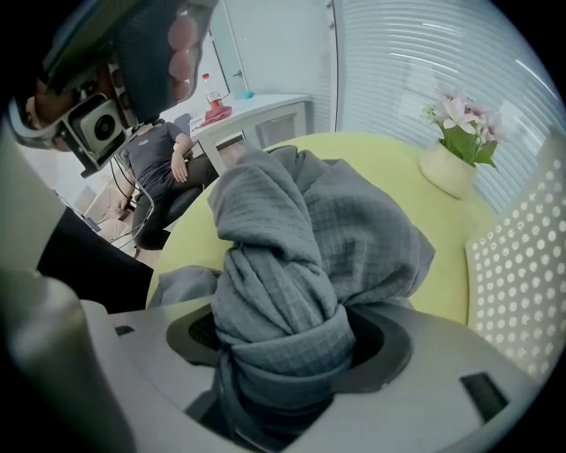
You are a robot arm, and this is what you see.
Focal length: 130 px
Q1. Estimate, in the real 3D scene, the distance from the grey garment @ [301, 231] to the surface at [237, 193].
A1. The segment joining the grey garment @ [301, 231] and the surface at [237, 193] has a length of 1.9in.

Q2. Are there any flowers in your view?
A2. Yes, in a pot.

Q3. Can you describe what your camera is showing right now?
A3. A bunched-up piece of grey fabric is in front of the gripper, over a round yellow-green table. A pot of pale pink flowers and a white perforated basket are on the right. In the background, a person in dark clothes sits near a white desk with a red-capped bottle on it.

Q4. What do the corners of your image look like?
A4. Dark, with a rounded fisheye edge.

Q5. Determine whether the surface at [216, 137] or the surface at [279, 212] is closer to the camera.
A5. Between the surface at [216, 137] and the surface at [279, 212], the one closer to the camera is the surface at [279, 212].

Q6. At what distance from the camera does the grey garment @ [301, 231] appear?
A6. By my estimate, the grey garment @ [301, 231] is 3.1in from the camera.

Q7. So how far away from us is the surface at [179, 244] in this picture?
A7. From where the picture was taken, the surface at [179, 244] is about 7.6in away.

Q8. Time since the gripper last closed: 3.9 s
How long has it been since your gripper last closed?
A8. It has been 3.9 seconds since my gripper last closed.

